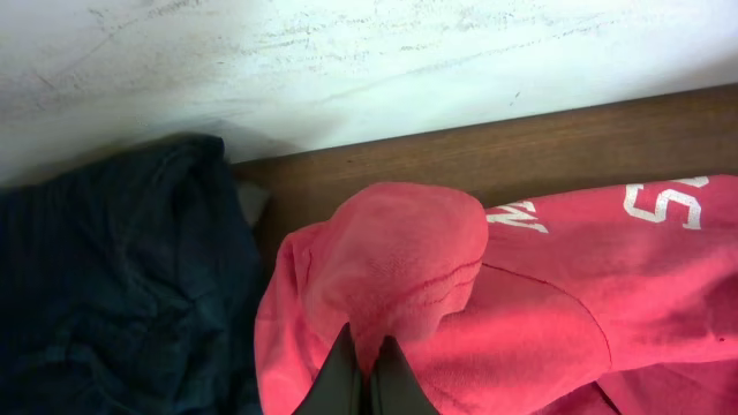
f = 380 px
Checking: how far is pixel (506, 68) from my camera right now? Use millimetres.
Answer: approximately 249 millimetres
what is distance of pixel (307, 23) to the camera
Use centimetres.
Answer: approximately 19.8 centimetres
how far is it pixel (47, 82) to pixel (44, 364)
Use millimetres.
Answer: approximately 188 millimetres
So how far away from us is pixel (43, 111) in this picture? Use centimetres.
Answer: approximately 24.6 centimetres
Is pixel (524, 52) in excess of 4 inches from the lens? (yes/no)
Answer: yes
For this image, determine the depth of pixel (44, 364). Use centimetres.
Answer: approximately 25.3 centimetres
